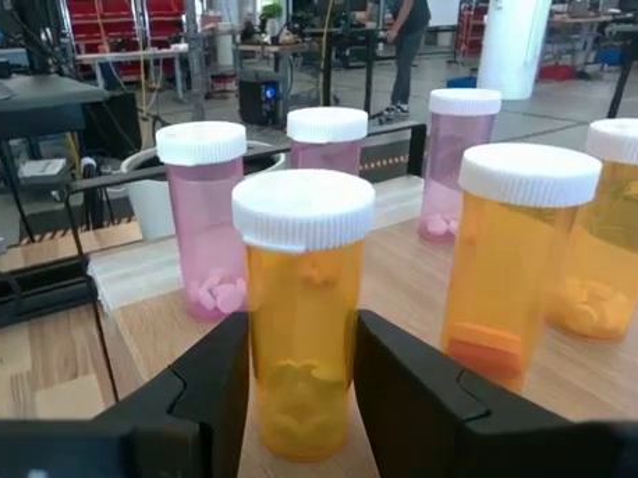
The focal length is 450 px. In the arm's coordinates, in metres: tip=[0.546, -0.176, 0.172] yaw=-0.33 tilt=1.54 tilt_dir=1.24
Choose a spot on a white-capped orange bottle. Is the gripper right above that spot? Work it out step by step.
White-capped orange bottle: pixel (302, 328)
Spot straight below the gripper: (302, 329)
Error right in the picture ≈ -0.002 m
Error up in the picture ≈ -0.016 m
Picture right, in the arm's axes = (cos(yaw), sin(yaw)) = (cos(-0.33), sin(-0.33)) = (0.946, -0.324)
Picture up, in the arm's axes = (-sin(yaw), cos(yaw)) = (0.324, 0.946)
Move = error right × picture right + error up × picture up = -0.002 × (0.946, -0.324) + (-0.016) × (0.324, 0.946) = (-0.007, -0.014) m
New position = tip + move = (0.546, -0.176) + (-0.007, -0.014) = (0.539, -0.190) m
Length of the move = √((-0.007)² + (-0.014)²) = 0.016 m
Lined up (within 0.02 m)? 0.016 < 0.02, so yes
